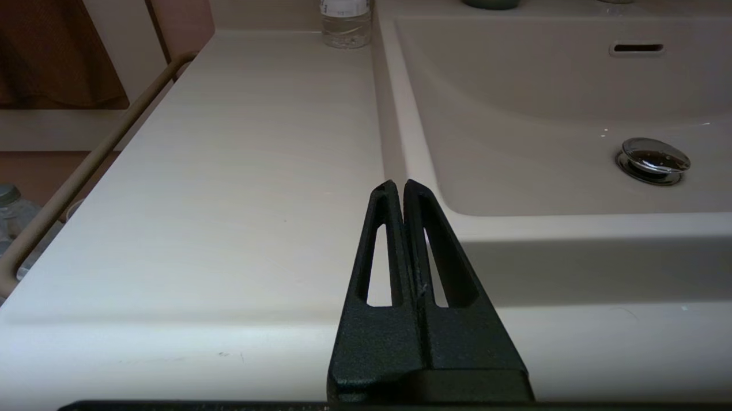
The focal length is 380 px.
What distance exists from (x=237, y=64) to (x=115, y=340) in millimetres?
349

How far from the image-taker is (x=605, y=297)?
18.7cm

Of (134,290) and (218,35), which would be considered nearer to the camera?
(134,290)

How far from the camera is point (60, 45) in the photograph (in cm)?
50.4

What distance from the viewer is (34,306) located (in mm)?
213

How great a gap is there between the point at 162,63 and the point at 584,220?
2.013ft

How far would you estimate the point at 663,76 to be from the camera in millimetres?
451

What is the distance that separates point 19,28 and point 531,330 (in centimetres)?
67.6

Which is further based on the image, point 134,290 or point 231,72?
point 231,72

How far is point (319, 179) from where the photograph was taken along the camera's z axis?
0.302m

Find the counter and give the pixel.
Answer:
(229, 170)

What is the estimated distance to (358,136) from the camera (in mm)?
348

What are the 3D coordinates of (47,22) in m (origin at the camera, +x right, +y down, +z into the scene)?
(-0.410, -0.236, 0.483)

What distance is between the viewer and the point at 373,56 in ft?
1.423

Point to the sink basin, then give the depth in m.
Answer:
(546, 113), 0.472 m

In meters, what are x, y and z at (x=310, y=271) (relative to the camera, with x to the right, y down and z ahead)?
(-0.035, 0.042, 0.236)

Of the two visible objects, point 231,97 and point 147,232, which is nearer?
point 147,232

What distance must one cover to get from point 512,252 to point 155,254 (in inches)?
8.53

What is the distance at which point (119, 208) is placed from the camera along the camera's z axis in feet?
0.887
